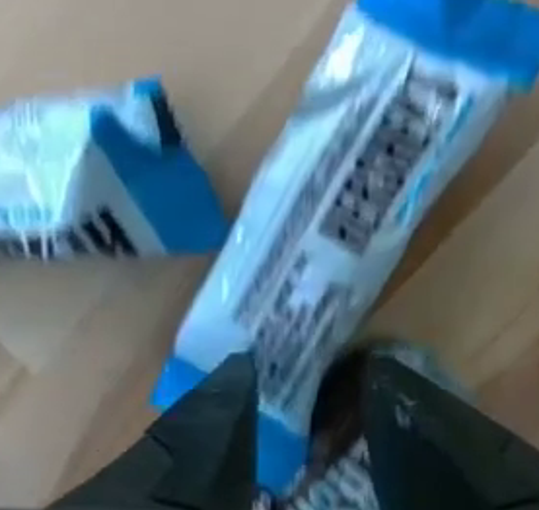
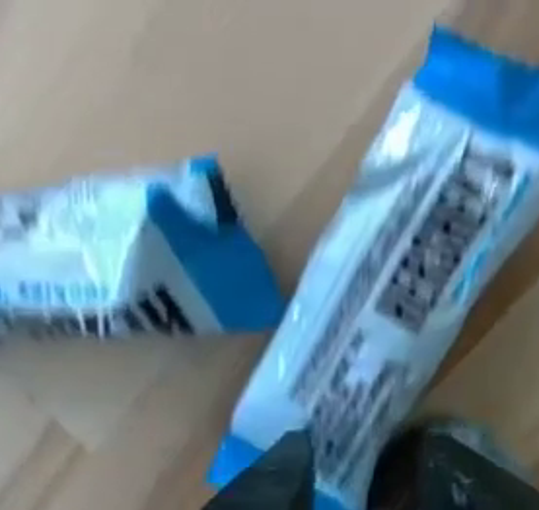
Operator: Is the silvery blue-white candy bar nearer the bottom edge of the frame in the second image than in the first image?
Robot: Yes
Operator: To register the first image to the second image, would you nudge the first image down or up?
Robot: Down
